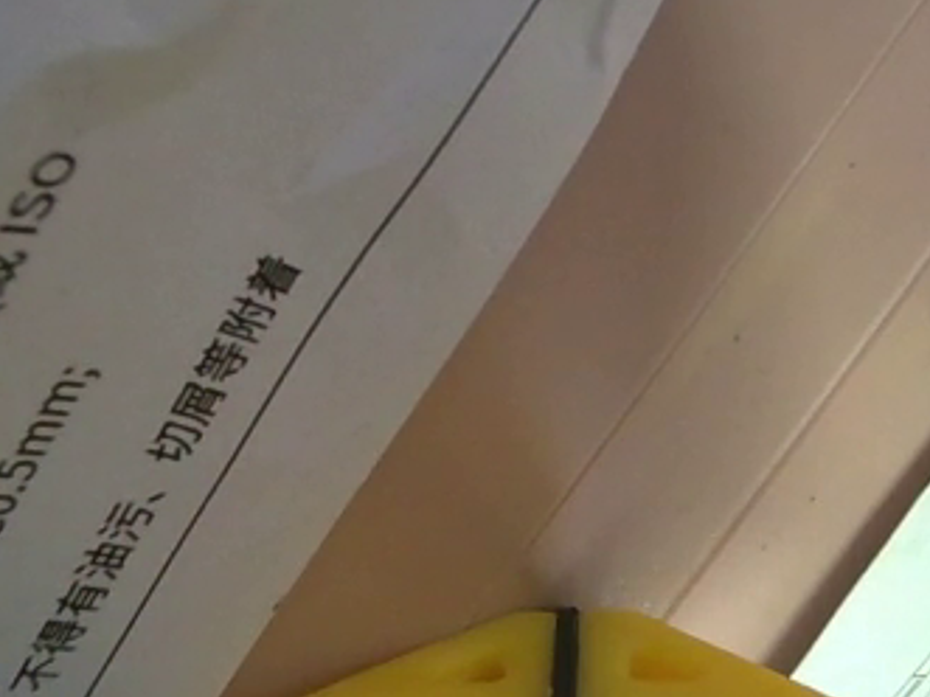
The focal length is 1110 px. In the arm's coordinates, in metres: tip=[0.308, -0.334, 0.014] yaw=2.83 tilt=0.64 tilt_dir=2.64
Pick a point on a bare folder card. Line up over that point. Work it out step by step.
Bare folder card: at (838, 147)
Going straight down, the gripper lands at: (566, 602)
Offset right in the image ≈ 0.023 m
Offset up in the image ≈ 0.038 m
Image right, in the arm's axes = (cos(yaw), sin(yaw)) = (cos(2.83), sin(2.83)) = (-0.952, 0.307)
Image up, in the arm's axes = (-sin(yaw), cos(yaw)) = (-0.307, -0.952)
Move = offset right * image right + offset up * image up = 0.023 * (-0.952, 0.307) + 0.038 * (-0.307, -0.952) = (-0.034, -0.029) m
Target = tip + move = (0.308, -0.334) + (-0.034, -0.029) = (0.274, -0.363) m
Length of the move = sqrt((-0.034)^2 + (-0.029)^2) = 0.045 m
Lined up before moving (within 0.02 m)? 0.045 >= 0.02, so no
